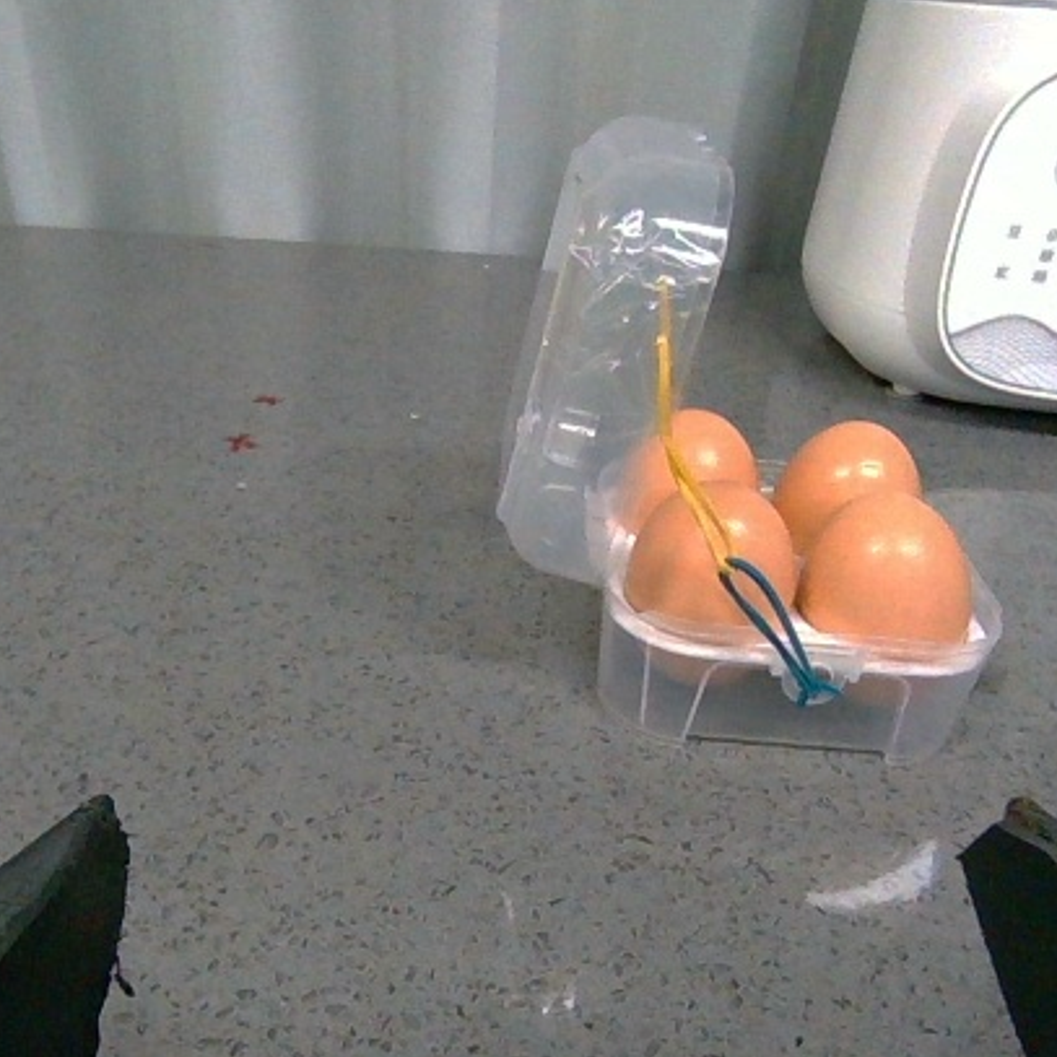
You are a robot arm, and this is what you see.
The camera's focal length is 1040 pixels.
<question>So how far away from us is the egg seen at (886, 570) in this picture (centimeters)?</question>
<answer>24.9</answer>
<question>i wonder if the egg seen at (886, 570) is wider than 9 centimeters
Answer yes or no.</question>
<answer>no</answer>
